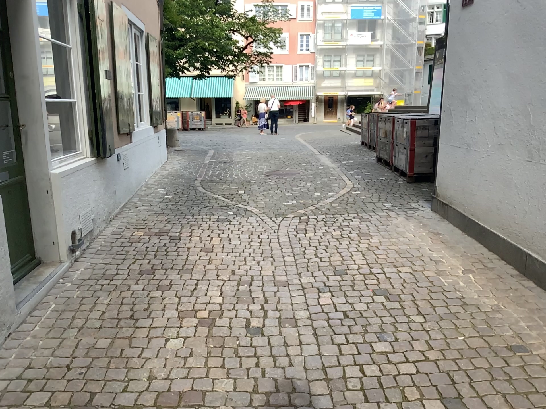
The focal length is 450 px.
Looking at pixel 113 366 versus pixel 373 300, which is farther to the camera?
pixel 373 300

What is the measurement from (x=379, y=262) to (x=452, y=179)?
1.47 metres

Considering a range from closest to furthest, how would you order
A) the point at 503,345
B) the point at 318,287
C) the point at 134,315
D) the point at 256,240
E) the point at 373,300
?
the point at 503,345 → the point at 134,315 → the point at 373,300 → the point at 318,287 → the point at 256,240

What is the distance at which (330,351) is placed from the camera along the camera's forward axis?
2.50m

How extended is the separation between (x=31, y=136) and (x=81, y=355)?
5.79ft

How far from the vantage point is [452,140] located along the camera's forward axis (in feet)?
15.0

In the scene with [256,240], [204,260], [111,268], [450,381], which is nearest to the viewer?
[450,381]

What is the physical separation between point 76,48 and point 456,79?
3614mm

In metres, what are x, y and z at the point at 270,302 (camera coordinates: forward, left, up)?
(3.09, -0.02, -0.67)

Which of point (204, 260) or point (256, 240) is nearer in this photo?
point (204, 260)

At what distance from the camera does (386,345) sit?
99.7 inches

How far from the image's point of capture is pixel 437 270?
11.5 feet

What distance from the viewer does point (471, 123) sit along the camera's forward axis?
164 inches

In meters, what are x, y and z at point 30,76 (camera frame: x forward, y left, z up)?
(3.27, 1.72, 0.92)

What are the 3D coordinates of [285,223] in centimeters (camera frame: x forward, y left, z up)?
(486, -19, -20)

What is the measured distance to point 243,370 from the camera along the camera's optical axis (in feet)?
7.66

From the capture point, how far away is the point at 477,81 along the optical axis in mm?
4059

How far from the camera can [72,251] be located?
148 inches

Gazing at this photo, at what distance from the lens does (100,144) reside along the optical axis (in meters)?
4.49

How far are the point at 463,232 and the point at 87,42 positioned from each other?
12.9 ft

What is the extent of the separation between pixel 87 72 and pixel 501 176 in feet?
12.2

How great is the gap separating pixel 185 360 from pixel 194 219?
8.66ft

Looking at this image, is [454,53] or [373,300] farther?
[454,53]
